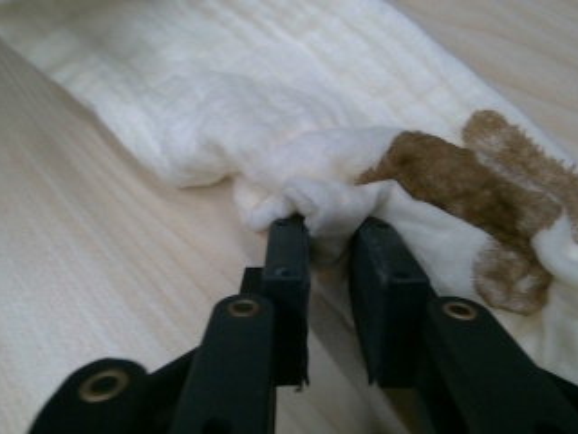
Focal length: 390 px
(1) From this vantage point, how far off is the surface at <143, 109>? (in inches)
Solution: 4.9 in
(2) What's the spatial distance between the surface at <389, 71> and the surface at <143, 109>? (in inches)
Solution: 3.0 in
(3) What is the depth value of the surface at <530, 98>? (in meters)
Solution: 0.142 m
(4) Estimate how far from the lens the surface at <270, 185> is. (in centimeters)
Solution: 9.6 cm
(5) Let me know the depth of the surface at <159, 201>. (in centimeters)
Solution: 13.5 cm
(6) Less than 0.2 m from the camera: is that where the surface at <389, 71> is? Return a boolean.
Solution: True
